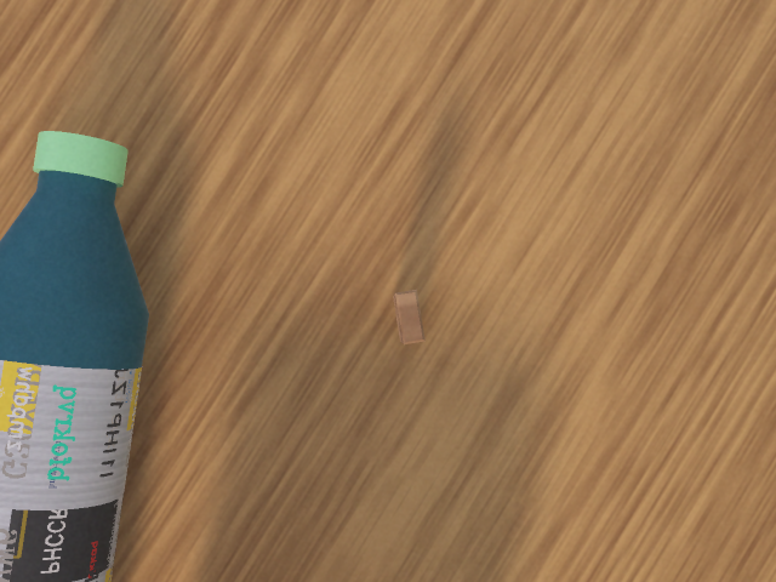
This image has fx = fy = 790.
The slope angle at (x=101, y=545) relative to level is 75°.
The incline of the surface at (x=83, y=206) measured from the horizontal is 40°.
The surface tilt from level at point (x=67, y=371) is 32°.
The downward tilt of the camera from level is 88°.
